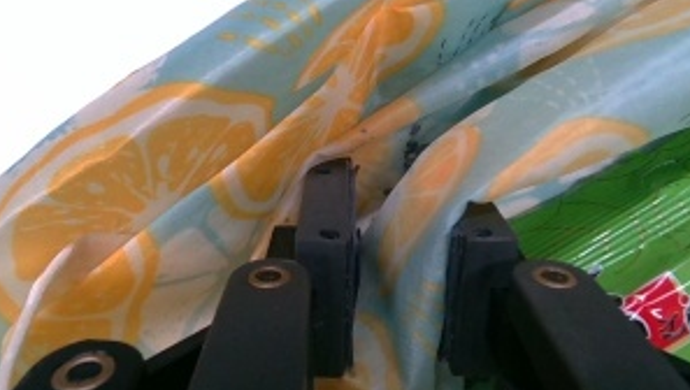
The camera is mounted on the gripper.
Q: What is the depth value of the surface at (x=475, y=219), in meters? Round it. Number only.
A: 0.08
Q: Quick one: depth of the surface at (x=530, y=70), in meters? Round it. Number only.
A: 0.10
Q: What's the length of the vector from the surface at (x=112, y=263) to the surface at (x=561, y=286), in meters? Round it. Number only.
A: 0.07
Q: Find the real distance, not the image one, between the surface at (x=170, y=128) and the surface at (x=530, y=70). In meters, please. Round it. Number only.
A: 0.07
Q: The surface at (x=112, y=263) and the surface at (x=245, y=358): which is further from the camera?
A: surface at (x=112, y=263)
